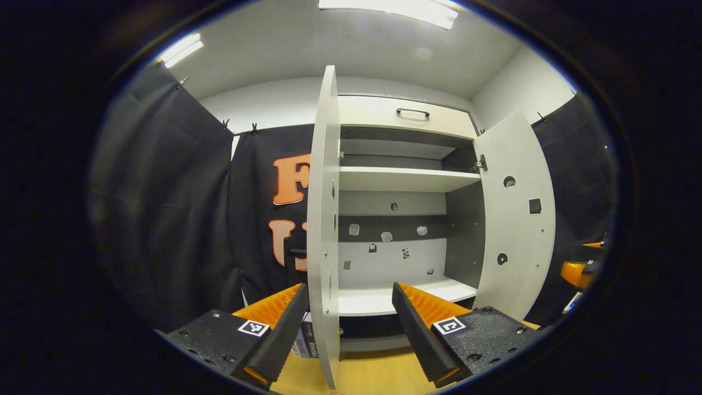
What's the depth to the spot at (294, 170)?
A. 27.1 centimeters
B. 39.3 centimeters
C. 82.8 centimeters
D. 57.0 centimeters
B.
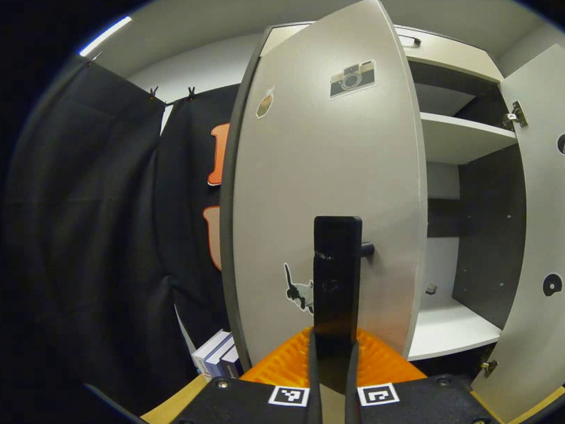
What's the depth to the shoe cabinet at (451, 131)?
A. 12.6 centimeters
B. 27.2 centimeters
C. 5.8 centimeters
B.
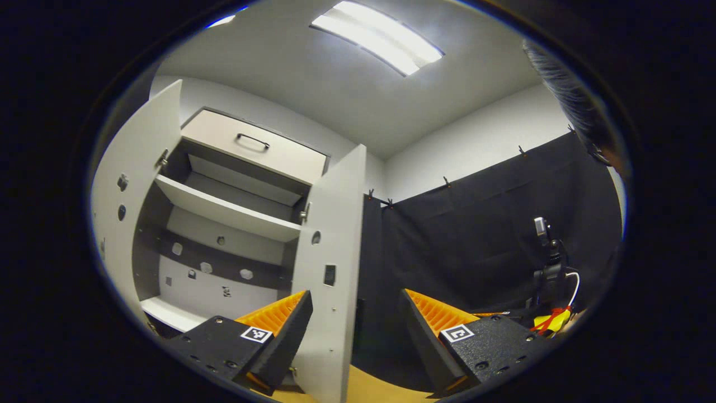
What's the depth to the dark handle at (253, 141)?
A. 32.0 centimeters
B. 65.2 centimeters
A.
